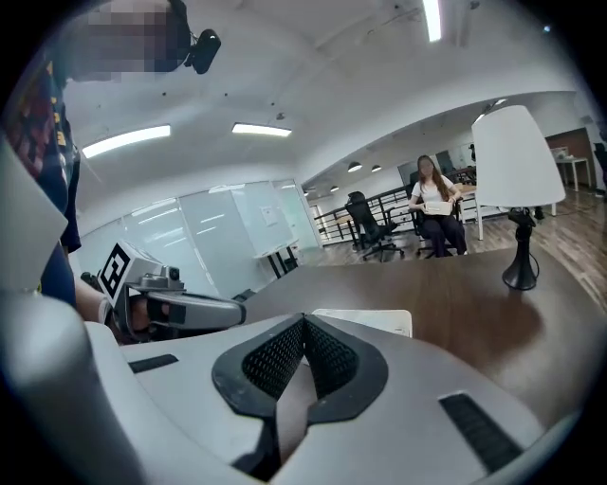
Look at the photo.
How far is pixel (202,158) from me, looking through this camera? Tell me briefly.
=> Its depth is about 2.38 m.
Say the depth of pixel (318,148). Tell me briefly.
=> That's 3.44 m.
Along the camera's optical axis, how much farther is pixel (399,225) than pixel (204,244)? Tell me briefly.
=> Pixel (399,225) is farther by 0.76 m.
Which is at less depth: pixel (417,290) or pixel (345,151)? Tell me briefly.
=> Pixel (417,290) is closer to the camera.
